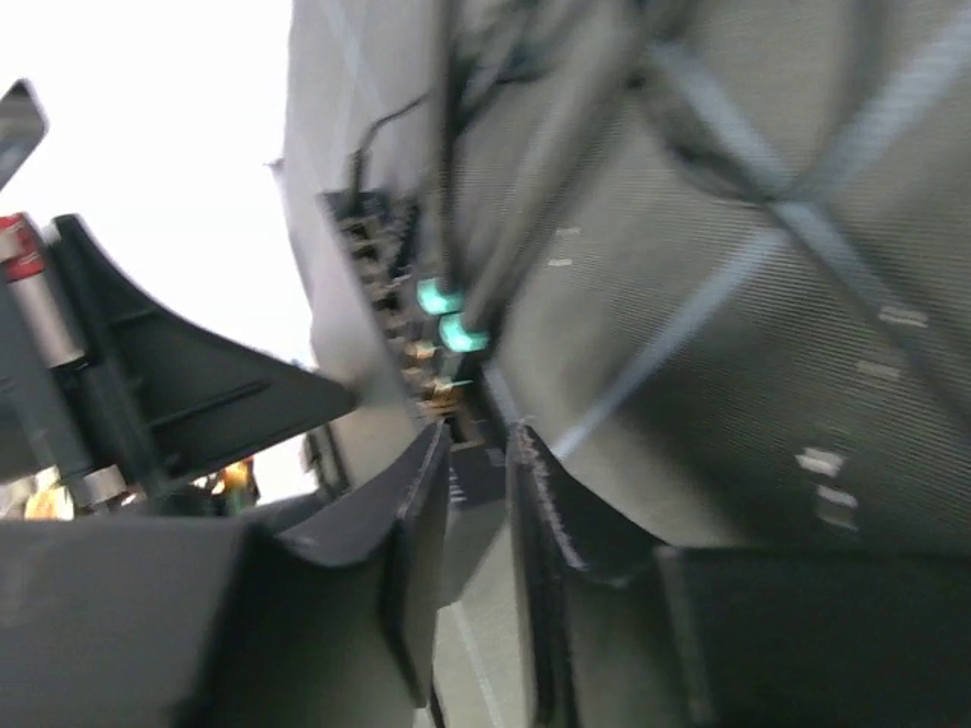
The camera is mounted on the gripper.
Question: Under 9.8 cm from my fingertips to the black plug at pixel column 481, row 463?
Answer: yes

